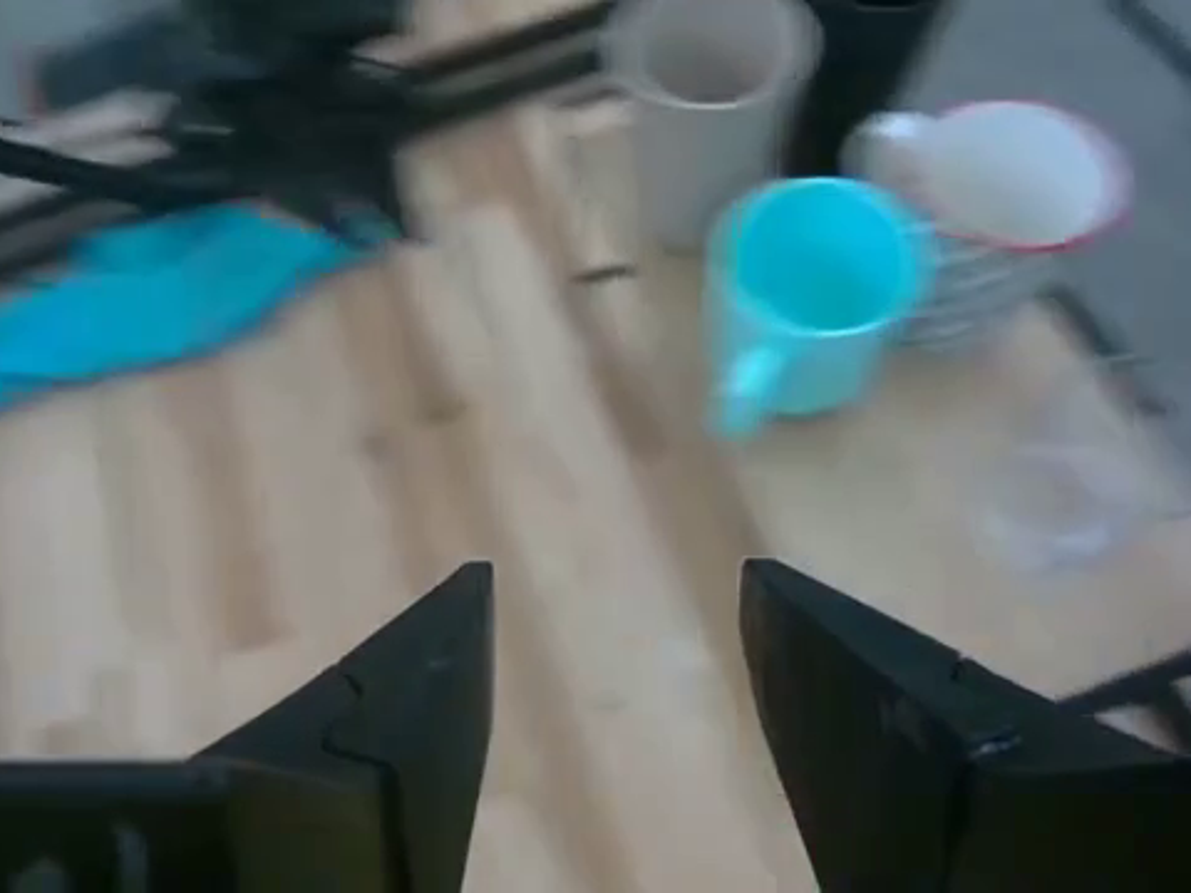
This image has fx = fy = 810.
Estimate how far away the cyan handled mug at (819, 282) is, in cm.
37.7
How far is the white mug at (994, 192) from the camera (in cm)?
36.6
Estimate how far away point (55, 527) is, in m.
0.602
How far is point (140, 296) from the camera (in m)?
0.665
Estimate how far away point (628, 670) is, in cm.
52.2
